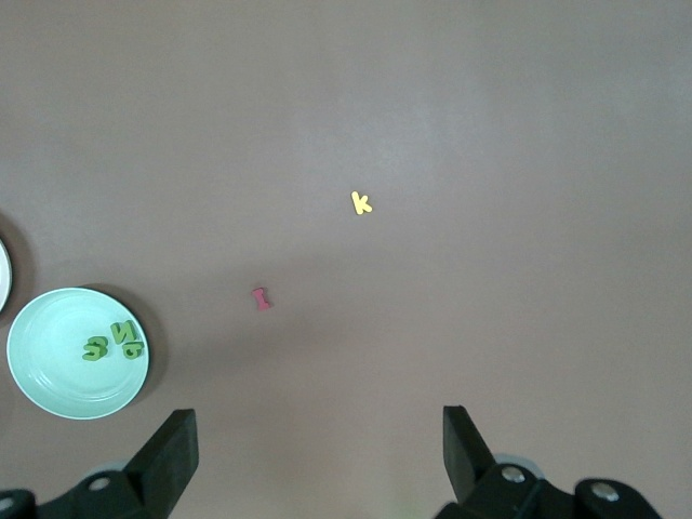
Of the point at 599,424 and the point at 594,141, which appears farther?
the point at 599,424

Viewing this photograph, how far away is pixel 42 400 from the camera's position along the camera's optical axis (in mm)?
609

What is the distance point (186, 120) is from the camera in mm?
581

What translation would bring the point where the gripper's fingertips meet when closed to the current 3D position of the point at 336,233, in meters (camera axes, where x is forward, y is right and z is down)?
(0.449, -0.006, -0.101)

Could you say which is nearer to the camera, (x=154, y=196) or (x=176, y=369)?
(x=154, y=196)

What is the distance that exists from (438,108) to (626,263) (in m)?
0.374

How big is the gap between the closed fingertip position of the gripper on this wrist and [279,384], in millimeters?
506

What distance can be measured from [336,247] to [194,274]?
0.700 feet

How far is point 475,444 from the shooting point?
118 mm

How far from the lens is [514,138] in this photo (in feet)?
1.976

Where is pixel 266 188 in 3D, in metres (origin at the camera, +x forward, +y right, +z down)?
(0.599, -0.117, -0.104)

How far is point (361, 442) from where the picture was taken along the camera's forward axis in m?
0.663

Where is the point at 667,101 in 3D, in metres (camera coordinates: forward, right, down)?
(0.603, 0.465, -0.233)

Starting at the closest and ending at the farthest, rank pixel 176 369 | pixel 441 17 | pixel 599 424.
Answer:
1. pixel 441 17
2. pixel 176 369
3. pixel 599 424

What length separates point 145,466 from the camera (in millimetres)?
113

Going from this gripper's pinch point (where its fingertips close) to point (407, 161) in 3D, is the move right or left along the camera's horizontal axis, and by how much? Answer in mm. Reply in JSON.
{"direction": "right", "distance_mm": 95}

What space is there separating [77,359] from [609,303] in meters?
0.816

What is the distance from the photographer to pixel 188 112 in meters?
0.580

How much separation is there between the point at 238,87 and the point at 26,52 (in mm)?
286

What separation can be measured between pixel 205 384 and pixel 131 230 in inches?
10.01

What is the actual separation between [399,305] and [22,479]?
0.647m

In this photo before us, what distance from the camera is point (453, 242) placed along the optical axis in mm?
621

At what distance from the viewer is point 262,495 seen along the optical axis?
670 mm

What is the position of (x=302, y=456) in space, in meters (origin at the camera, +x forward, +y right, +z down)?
(0.663, -0.073, 0.311)

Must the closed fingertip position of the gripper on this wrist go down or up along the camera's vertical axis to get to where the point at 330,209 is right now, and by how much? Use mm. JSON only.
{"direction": "up", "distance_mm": 135}

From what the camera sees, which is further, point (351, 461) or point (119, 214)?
point (351, 461)

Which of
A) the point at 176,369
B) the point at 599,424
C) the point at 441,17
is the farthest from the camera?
the point at 599,424
